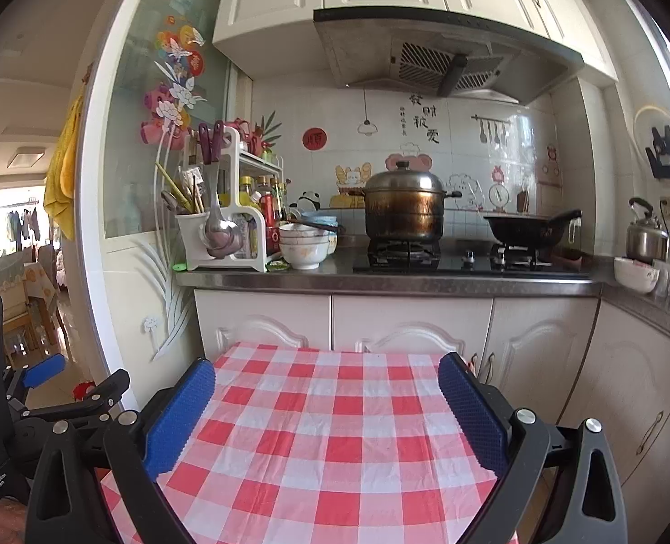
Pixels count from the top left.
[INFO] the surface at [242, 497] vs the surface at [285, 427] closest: The surface at [242, 497].
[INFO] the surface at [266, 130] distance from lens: 1.107 meters.
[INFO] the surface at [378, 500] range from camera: 0.271 meters.
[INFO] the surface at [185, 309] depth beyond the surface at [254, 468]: 0.470 meters.
